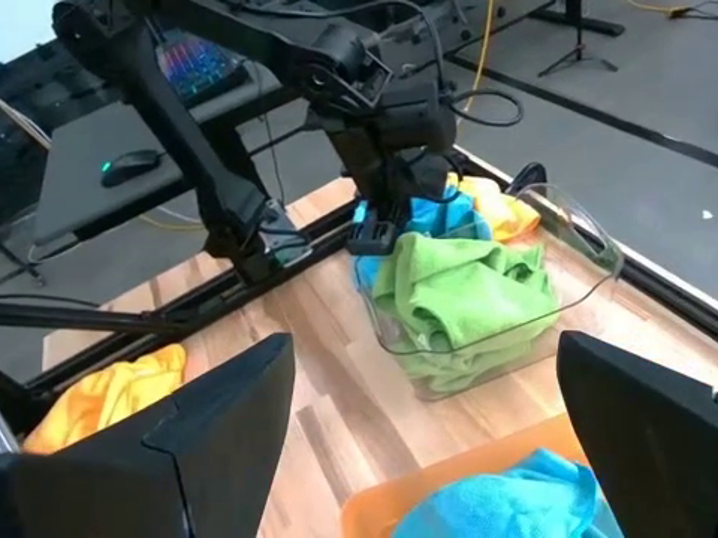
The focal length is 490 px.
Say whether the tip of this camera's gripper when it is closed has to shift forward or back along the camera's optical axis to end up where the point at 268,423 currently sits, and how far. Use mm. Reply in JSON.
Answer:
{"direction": "back", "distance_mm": 19}

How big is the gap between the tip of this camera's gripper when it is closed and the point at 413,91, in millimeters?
391

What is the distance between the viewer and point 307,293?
71.6 cm

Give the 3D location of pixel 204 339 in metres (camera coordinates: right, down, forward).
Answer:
(-0.221, 0.102, 0.710)

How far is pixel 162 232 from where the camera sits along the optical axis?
105.08 inches

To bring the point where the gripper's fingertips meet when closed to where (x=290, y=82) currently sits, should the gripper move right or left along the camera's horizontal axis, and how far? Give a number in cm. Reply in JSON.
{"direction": "left", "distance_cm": 8.0}

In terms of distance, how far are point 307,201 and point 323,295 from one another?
9.77 inches

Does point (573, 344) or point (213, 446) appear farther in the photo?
point (573, 344)

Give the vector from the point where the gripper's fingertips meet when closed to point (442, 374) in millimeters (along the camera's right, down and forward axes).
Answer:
(71, 91, 394)

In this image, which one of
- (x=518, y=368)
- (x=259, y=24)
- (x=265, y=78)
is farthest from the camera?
(x=265, y=78)

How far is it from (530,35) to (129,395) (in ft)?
11.328

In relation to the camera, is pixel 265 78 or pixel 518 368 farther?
pixel 265 78

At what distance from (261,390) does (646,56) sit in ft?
10.514

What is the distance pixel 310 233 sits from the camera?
784 millimetres

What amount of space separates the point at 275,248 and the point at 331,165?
1979 mm

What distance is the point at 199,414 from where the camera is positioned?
0.225 ft

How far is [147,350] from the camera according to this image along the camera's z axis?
718 millimetres

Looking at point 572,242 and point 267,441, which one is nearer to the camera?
point 267,441

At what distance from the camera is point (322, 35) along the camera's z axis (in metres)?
0.462

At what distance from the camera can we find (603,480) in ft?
0.281

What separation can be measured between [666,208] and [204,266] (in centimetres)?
172.9

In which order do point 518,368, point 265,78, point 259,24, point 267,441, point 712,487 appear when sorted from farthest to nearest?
point 265,78, point 518,368, point 259,24, point 267,441, point 712,487

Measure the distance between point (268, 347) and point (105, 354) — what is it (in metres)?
0.734

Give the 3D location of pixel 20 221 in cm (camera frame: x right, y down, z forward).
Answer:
(-208.8, -29.1, 309.2)

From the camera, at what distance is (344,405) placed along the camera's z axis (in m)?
0.560

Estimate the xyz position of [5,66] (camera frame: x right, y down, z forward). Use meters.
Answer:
(-1.767, -1.015, 2.510)

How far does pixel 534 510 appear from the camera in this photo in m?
0.313
